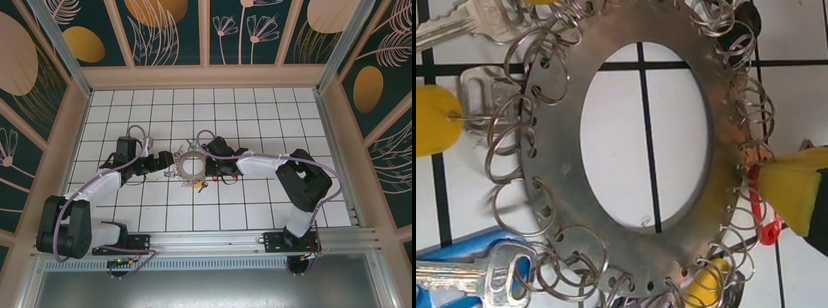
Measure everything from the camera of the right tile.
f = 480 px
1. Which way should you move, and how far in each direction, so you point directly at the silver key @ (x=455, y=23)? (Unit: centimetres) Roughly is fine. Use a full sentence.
In the plane normal to the approach direction, the tool must move to align with the silver key @ (x=455, y=23) by 5 cm left and 3 cm up.
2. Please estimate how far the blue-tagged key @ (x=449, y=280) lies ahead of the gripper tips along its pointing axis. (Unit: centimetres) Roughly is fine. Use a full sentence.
To be level with the blue-tagged key @ (x=449, y=280), the gripper must still advance 4 cm.
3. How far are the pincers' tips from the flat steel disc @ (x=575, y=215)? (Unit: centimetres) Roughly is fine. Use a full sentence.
The distance from the fingertips to the flat steel disc @ (x=575, y=215) is 9 cm.
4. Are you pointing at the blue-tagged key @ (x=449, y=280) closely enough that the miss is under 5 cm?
Nope
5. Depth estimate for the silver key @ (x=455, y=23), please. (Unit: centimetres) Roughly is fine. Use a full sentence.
The silver key @ (x=455, y=23) has a depth from the camera of 16 cm.
